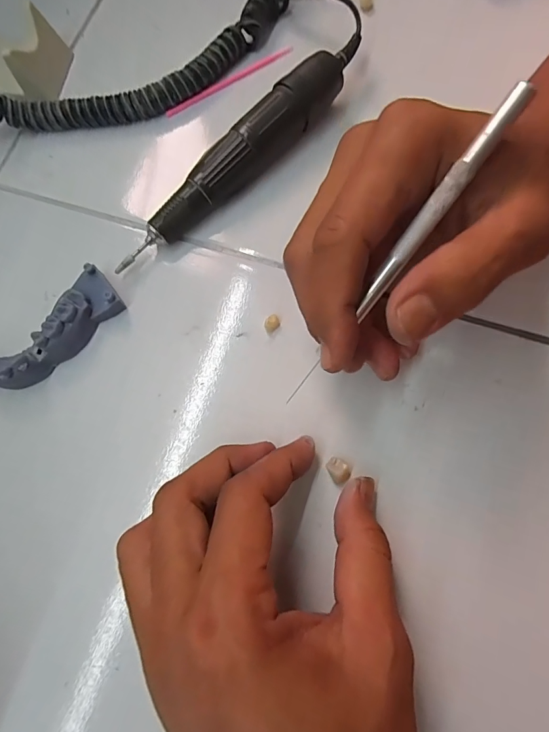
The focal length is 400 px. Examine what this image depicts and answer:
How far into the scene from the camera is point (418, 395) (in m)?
0.208

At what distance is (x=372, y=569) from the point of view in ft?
0.512

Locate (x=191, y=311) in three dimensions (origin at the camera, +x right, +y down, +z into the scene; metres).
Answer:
(-0.046, -0.030, 0.223)

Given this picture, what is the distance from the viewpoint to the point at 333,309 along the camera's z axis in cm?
14.9

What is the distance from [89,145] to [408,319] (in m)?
0.237

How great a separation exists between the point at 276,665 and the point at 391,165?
168 millimetres

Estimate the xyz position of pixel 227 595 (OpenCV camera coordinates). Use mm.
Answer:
(-15, 74, 129)

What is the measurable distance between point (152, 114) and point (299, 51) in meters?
0.108

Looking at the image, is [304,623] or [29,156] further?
[29,156]

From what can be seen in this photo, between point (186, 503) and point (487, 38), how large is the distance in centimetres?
41.0

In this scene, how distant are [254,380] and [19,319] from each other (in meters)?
0.160

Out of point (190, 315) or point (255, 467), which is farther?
point (190, 315)

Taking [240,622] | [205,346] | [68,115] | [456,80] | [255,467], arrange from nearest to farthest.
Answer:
[240,622]
[255,467]
[205,346]
[68,115]
[456,80]

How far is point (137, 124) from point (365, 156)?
18.2 centimetres

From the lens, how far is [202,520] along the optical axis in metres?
0.161

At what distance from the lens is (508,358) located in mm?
214

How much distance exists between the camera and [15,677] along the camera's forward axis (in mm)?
198

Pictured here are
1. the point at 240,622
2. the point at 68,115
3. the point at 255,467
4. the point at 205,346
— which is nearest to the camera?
the point at 240,622

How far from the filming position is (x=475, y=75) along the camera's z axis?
1.163 ft

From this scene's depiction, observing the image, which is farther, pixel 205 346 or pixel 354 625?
pixel 205 346

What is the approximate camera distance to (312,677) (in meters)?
0.126

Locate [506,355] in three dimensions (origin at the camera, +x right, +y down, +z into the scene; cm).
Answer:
(12.4, -0.6, 21.3)

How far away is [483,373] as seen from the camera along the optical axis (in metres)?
0.210
